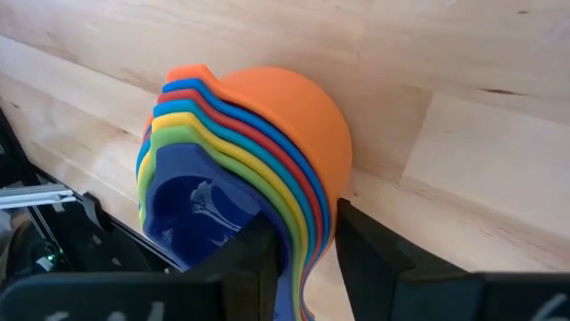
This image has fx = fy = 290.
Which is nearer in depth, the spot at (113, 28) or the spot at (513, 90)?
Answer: spot at (513, 90)
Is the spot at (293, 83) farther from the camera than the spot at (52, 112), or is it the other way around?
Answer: spot at (52, 112)
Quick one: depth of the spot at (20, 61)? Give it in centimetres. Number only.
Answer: 25.6
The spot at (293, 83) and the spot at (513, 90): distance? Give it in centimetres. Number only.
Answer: 7.5
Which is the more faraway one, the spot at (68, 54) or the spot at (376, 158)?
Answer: spot at (68, 54)
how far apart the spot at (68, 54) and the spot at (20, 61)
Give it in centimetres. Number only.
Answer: 8.5
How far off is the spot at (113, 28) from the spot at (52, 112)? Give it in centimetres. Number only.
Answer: 15.5
